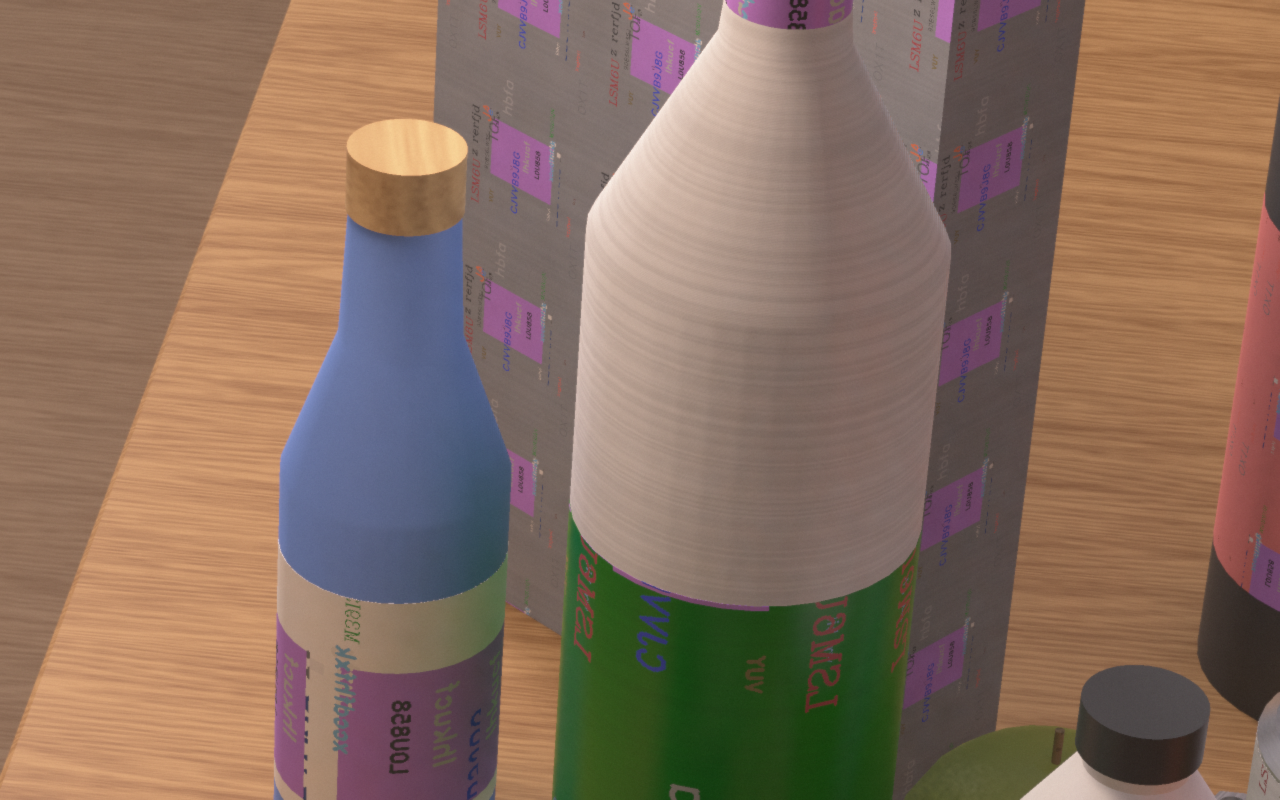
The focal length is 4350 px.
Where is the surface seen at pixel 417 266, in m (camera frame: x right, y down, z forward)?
(-0.055, -0.033, 1.077)

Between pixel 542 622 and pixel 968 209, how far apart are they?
235mm

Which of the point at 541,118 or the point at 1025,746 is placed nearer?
the point at 1025,746

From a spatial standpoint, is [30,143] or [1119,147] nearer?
[1119,147]

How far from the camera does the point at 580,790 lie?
3.610ft

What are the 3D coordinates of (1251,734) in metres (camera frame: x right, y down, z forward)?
(0.181, 0.099, 1.284)

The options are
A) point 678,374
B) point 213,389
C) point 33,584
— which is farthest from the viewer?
point 33,584

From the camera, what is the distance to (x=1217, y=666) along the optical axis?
129.9 centimetres

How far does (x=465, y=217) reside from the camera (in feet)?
4.170

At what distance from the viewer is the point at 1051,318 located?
1.490 m

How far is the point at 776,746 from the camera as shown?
1.069 m

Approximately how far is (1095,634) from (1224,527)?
63 mm

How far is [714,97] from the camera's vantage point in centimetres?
101.0

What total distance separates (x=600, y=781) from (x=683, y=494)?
9.5cm

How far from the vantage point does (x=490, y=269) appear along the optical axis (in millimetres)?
1271

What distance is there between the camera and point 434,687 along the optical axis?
1127 mm

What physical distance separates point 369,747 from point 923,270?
213mm
